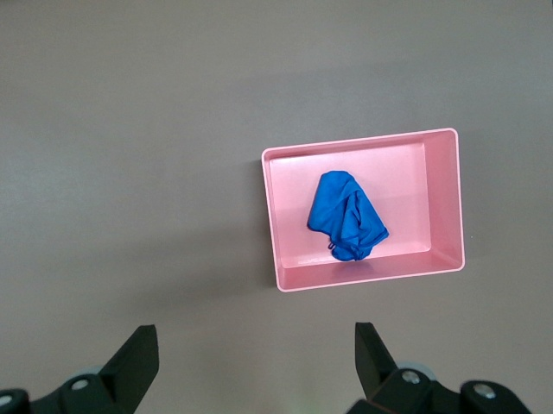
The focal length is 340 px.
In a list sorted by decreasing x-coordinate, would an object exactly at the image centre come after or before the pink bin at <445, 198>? After.
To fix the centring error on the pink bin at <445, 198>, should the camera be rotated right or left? Right.
